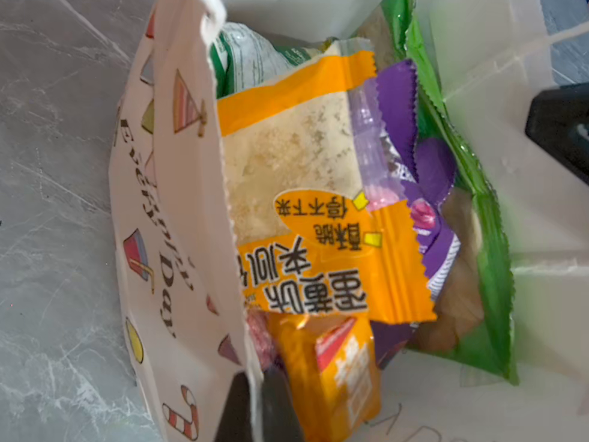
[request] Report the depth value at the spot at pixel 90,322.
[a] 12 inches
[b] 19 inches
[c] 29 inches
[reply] [a]
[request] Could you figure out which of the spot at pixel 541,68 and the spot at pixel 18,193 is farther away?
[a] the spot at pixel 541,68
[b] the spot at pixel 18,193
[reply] [b]
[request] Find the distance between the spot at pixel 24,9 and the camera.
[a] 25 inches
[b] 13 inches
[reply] [b]
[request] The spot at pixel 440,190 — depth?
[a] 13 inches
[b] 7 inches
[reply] [b]
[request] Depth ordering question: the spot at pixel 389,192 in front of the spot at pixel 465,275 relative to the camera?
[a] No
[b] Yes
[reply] [b]
